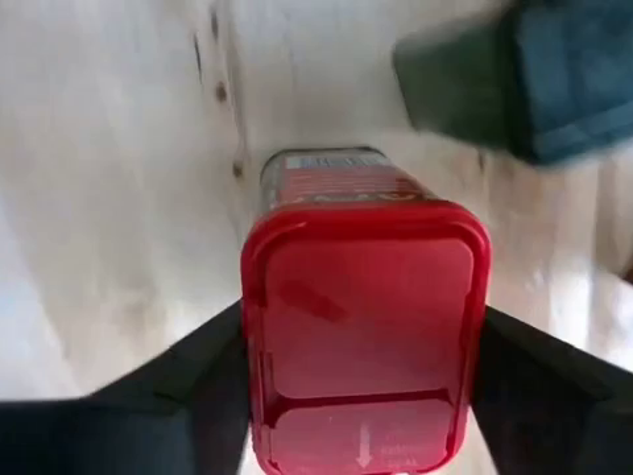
Q: Which one's further back, point (257, 144) or the red-lidded spice tin located at (360, 317)?
A: It would be point (257, 144).
Q: i need the depth for the green tin located at (575, 66)
No need to be exact.
A: The camera is 7 centimeters from the green tin located at (575, 66).
Q: Depth reading at point (442, 367)? No need to be exact.
A: Approximately 8 centimeters.
Q: How far off is point (251, 137) from the red-lidded spice tin located at (360, 317)? No need to be exact.
A: About 9 centimeters, straight-line.
Q: Let me know the depth of point (251, 137). No need to be exact.
A: 15 centimeters.
Q: So how far away from us is point (462, 362) in this picture? No need to be exact.
A: It's about 8 centimeters away.
Q: Point (607, 380) nearer to the lens than point (46, 351)? Answer yes or no.
A: Yes
Q: Range to point (464, 306)? No need to be exact.
A: 8 centimeters or so.
